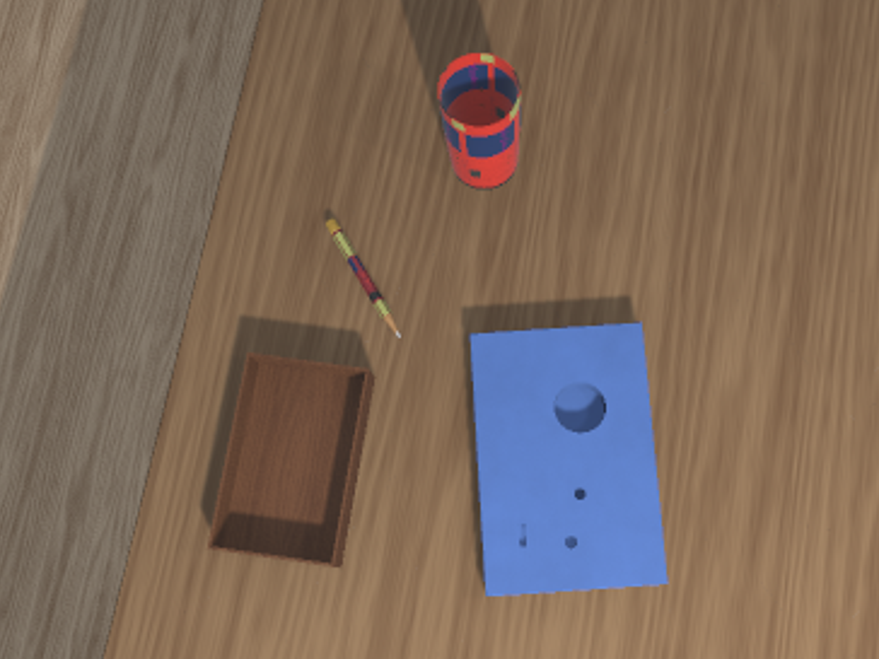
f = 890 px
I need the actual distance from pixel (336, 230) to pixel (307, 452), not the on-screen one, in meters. 0.179 m.
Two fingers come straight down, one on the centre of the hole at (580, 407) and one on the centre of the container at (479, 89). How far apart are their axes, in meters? 0.226 m.
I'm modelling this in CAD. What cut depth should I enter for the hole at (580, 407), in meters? 0.015 m.
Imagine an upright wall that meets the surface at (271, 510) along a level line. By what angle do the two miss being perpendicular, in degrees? 0°.
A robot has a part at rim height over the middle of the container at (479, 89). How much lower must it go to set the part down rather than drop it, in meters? 0.097 m.
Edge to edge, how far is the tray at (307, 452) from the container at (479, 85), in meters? 0.175 m.
